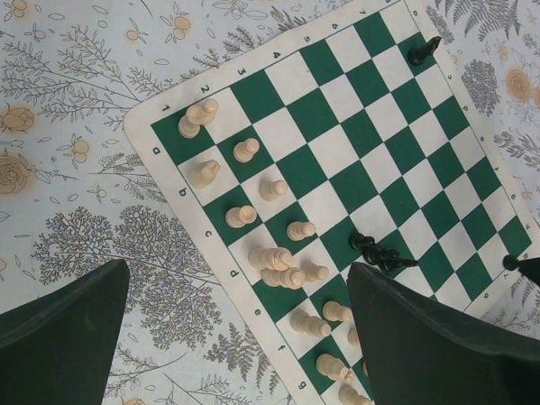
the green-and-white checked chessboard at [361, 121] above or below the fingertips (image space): above
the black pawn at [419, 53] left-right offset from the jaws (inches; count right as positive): 7
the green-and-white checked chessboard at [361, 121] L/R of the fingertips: right
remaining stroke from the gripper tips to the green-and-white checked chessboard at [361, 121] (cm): 22
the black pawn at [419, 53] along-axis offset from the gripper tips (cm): 29
